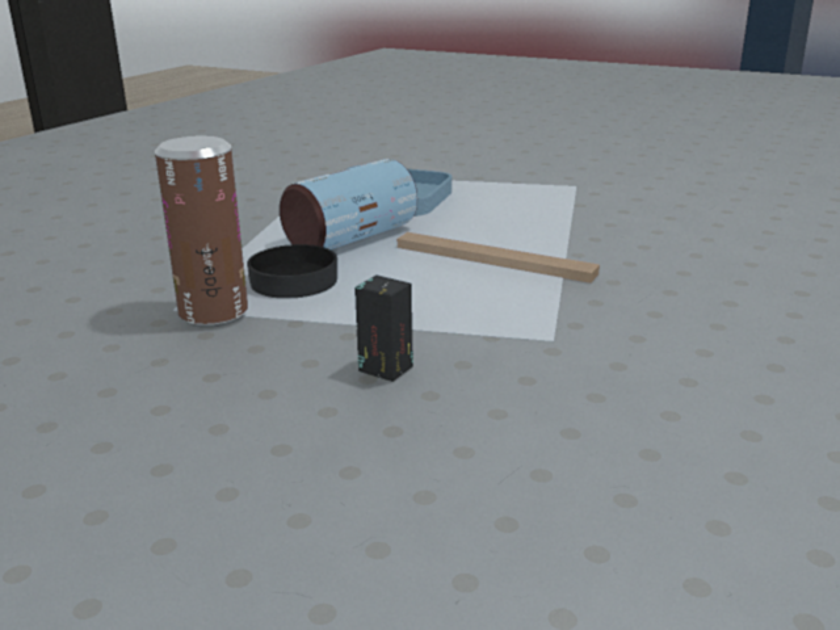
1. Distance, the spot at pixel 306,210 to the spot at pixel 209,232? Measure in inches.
6.0
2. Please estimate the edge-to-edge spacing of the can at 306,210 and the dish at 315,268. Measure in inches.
0.3
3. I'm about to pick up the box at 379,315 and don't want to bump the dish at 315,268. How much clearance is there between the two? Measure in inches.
4.8
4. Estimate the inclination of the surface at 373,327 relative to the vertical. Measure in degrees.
0
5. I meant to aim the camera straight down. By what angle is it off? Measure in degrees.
65
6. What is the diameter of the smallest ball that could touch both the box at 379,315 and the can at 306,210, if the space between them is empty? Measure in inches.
7.3
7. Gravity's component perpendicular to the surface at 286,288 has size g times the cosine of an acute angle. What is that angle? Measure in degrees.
87
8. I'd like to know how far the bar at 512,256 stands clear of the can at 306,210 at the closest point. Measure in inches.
0.7
